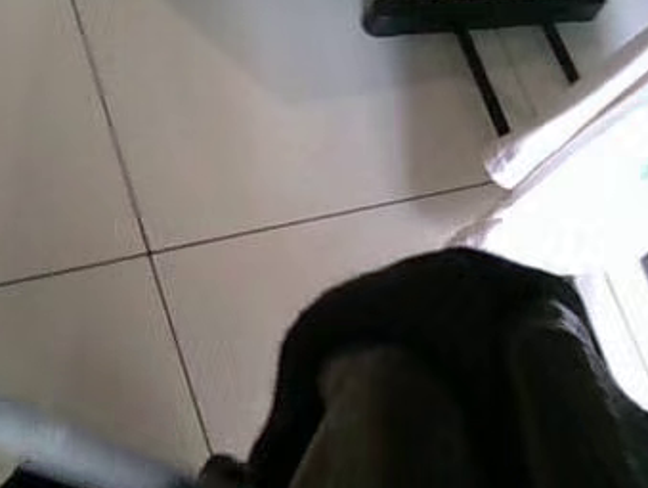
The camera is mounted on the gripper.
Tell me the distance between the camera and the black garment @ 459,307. 8.7 centimetres
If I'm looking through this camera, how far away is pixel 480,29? 96.6 centimetres
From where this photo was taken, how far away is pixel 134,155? 77.2 centimetres
